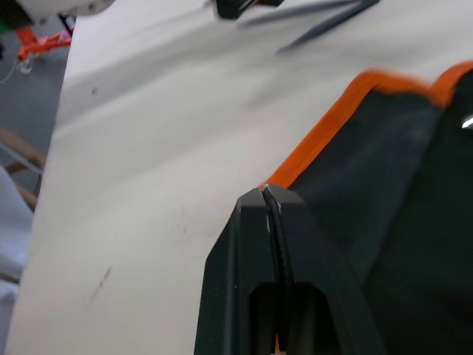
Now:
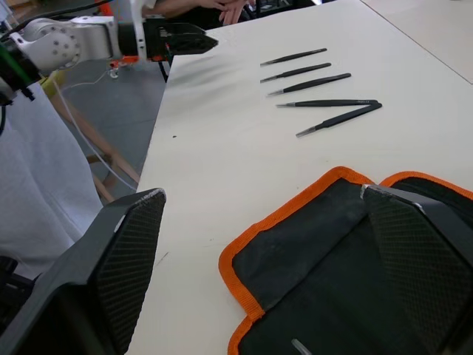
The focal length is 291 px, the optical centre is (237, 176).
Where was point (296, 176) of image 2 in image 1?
[297, 104]
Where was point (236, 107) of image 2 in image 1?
[179, 39]
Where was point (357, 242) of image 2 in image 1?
[443, 178]
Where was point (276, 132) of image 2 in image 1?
[245, 56]
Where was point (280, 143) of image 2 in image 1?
[257, 68]
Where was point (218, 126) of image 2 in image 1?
[158, 66]
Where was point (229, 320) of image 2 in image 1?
out of view
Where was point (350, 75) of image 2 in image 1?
out of view
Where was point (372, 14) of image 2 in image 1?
out of view
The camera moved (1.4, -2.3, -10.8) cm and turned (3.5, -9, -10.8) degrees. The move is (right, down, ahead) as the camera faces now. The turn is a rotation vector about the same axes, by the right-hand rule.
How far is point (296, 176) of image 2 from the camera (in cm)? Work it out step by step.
Same point in image 1: (297, 104)
Lens distortion: small
With the camera's turn undone = (297, 104) rotated by (-3.5, 9, 10.8) degrees = (357, 137)
Disparity in x = 357 - 296 = 61 px
Pixels from centre = 357 - 237 = 120 px
Depth = (focal length * move right - pixels from centre * move ahead) / disparity = (291 * 1.4 - 120 * (-10.8)) / 61 = (407.4 - (-1296)) / 61 = 1703.4 / 61 = 27.9 cm
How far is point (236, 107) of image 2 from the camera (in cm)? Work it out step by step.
Same point in image 1: (179, 39)
Lens distortion: small
With the camera's turn undone = (179, 39) rotated by (-3.5, 9, 10.8) degrees = (250, 58)
Disparity in y = 58 - 107 = -49 px
Pixels from centre = 58 - 176 = -118 px
Depth = (focal length * move down - pixels from centre * move ahead) / disparity = (291 * (-2.3) - (-118) * (-10.8)) / (-49) = (-669.3 - 1274.4) / (-49) = -1943.7 / (-49) = 39.7 cm
